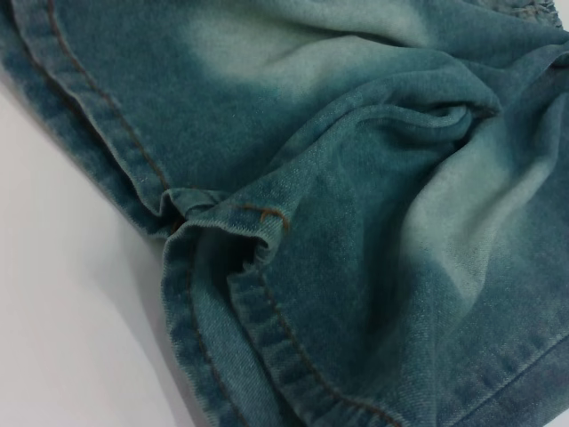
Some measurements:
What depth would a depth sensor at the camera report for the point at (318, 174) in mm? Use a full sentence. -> The range from the camera to the point at (318, 174) is 254 millimeters.
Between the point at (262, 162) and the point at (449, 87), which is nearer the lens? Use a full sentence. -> Looking at the point at (449, 87) and the point at (262, 162), what sits nearer the lens is the point at (262, 162).
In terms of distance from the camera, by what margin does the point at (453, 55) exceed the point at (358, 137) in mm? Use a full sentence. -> The depth gap between the point at (358, 137) and the farther point at (453, 55) is 109 millimeters.
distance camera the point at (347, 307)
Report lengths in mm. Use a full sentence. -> The point at (347, 307) lies at roughly 244 millimeters from the camera.
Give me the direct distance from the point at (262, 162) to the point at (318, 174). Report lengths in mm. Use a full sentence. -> From the point at (262, 162) to the point at (318, 174) it is 30 millimeters.
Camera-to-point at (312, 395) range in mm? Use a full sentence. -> From the lens, the point at (312, 395) is about 215 millimeters away.
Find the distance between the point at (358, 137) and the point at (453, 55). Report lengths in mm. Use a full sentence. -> From the point at (358, 137) to the point at (453, 55) it is 156 millimeters.
